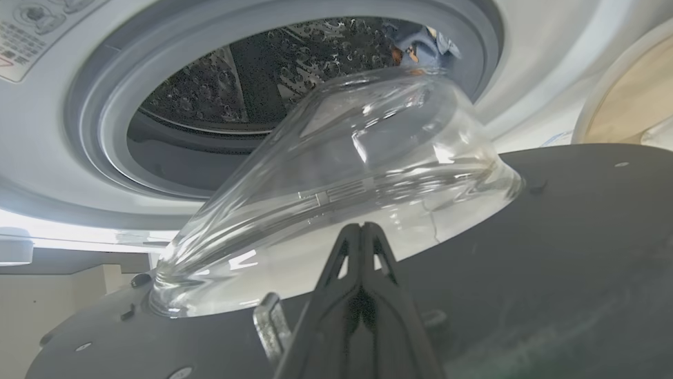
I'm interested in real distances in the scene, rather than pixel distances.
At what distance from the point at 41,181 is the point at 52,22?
184mm

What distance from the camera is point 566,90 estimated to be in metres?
0.331

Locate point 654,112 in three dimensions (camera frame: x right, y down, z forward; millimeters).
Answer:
(332, -81, 320)

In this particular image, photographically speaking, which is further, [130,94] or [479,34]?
[479,34]

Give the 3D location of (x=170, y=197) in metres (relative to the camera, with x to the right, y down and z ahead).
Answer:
(-0.178, 0.009, 0.376)

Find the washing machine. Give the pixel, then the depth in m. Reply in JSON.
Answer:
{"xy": [544, 5], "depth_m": 0.213}

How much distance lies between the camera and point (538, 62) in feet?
0.975

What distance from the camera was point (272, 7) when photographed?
0.160 m

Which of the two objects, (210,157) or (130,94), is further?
(210,157)

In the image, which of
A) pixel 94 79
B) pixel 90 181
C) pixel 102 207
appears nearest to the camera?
pixel 94 79

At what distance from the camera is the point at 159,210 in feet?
1.321

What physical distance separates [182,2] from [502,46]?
9.10 inches

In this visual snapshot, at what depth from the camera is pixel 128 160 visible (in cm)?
28.4

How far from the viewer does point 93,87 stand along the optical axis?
18.3 centimetres

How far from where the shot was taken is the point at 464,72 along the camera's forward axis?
1.001 feet

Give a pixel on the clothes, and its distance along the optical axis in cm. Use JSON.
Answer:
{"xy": [422, 47], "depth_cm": 33.6}

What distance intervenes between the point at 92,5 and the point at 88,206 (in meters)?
0.263

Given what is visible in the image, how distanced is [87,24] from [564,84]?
381mm

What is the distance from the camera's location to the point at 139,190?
13.72 inches
